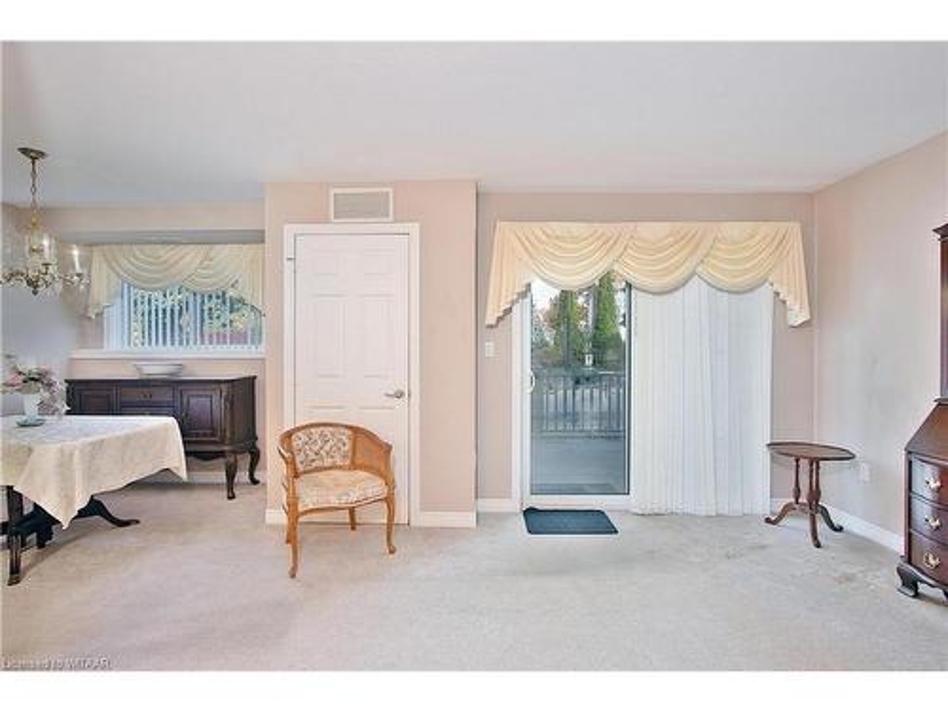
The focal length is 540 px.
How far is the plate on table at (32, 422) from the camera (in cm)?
340.2
